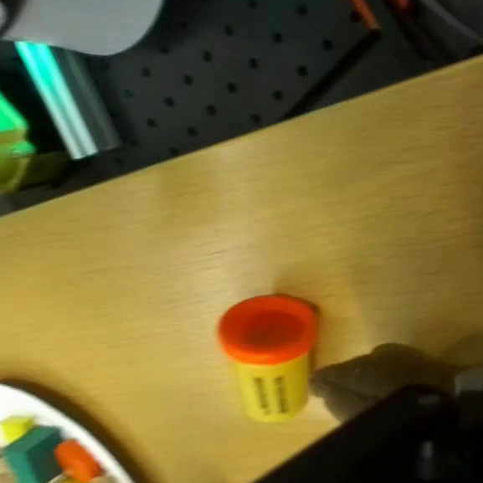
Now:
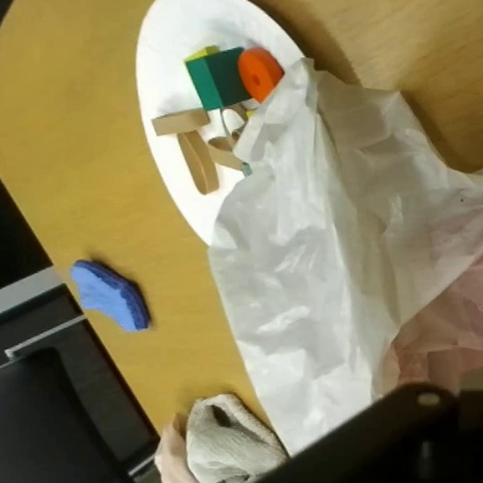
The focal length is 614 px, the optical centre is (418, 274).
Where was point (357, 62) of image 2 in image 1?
[166, 474]
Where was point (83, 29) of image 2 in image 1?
out of view
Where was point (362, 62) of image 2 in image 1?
[170, 475]
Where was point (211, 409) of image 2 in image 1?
out of view
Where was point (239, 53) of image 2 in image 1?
[58, 438]
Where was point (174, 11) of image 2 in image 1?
out of view
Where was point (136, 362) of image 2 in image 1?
out of view
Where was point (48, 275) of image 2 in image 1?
out of view
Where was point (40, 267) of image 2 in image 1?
out of view
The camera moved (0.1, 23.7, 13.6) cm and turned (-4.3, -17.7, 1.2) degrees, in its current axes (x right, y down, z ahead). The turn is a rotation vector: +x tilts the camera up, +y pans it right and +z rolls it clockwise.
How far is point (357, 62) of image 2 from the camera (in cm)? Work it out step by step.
In image 1: (166, 474)
Lens distortion: small
Without the rotation = (166, 474) rotated by (4.3, 17.7, -1.2) degrees = (375, 415)
Shift in y = 415 - 62 = 353 px
Pixels from centre = 415 - 274 = 141 px
Depth = (focal length · move down - pixels from centre · move ahead) / shift = (614 · 23.7 - 141 · 13.6) / 353 = (14551.8 - 1917.6) / 353 = 12634.2 / 353 = 35.8 cm
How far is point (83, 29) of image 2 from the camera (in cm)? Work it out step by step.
In image 1: out of view, so can't triangulate
Estimated depth ≈ 51.7 cm
